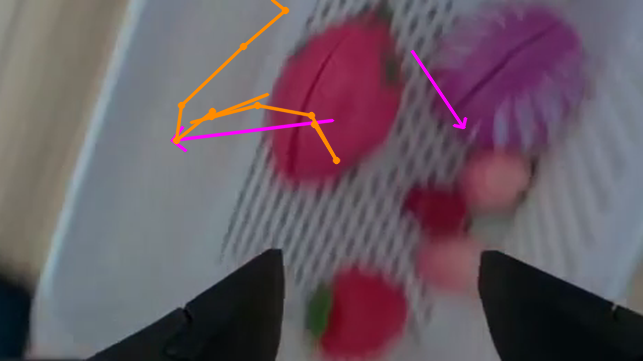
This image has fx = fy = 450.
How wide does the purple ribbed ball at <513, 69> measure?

about 0.055 m

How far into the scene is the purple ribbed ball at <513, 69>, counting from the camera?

about 0.165 m

